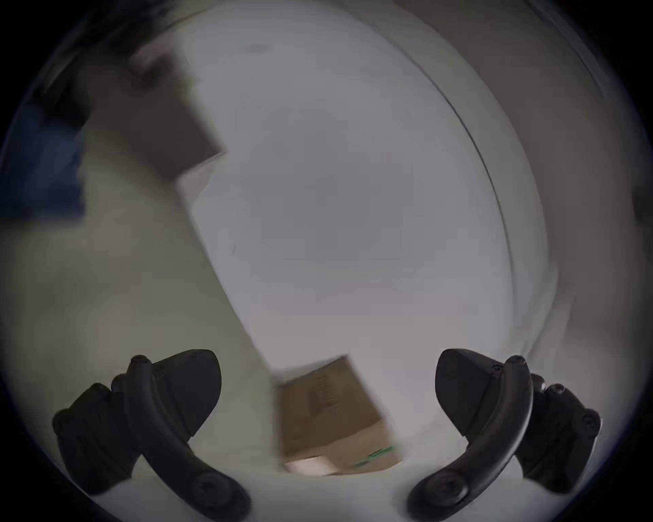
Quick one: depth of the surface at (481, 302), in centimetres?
roughly 138.3 cm

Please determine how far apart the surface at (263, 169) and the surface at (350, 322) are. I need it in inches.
roughly 42.8 in

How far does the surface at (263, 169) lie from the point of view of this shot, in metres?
roughly 1.052 m

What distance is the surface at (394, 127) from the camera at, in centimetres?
roughly 122.3 cm

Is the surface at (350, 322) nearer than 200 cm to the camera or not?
yes

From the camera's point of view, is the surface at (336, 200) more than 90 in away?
no

